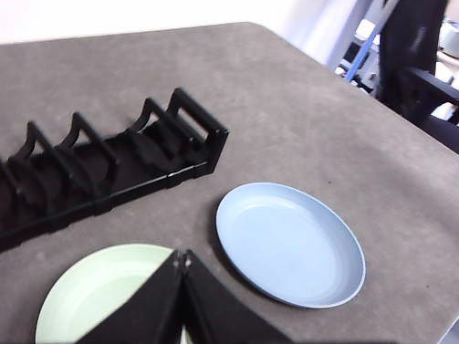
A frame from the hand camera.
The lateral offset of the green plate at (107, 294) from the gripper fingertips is 78 mm to the left.
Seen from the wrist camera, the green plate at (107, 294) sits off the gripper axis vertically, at 192 mm down.
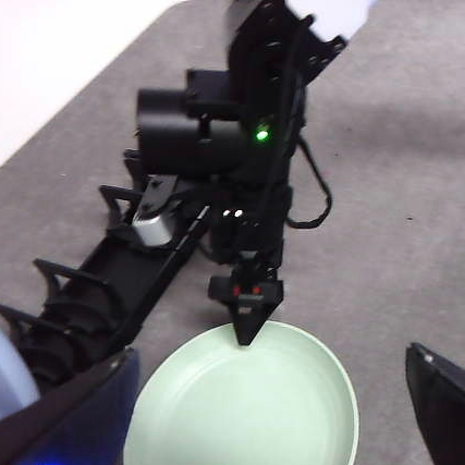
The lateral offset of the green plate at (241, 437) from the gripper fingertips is 28 mm to the left.
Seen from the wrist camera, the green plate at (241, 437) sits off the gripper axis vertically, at 221 mm down.
